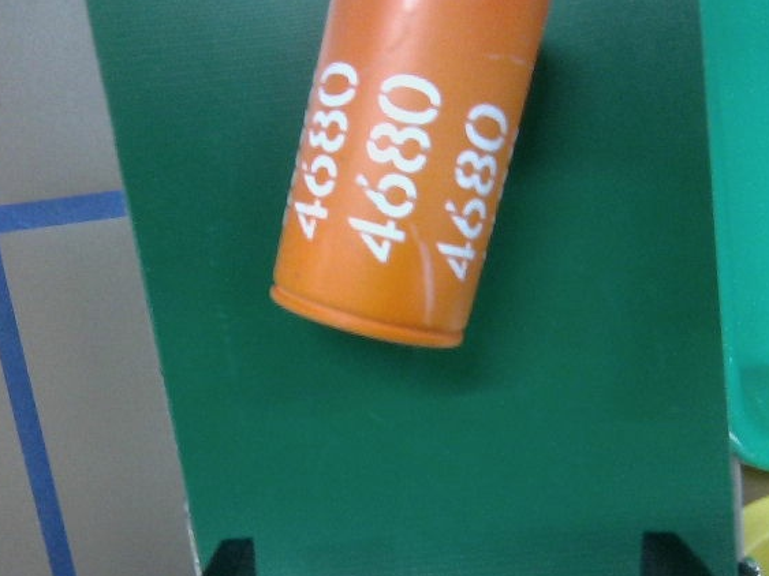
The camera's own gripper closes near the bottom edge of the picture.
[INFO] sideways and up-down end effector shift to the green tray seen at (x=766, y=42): 11.5 cm to the right; 14.6 cm up
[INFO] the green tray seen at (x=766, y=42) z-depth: 21.7 cm
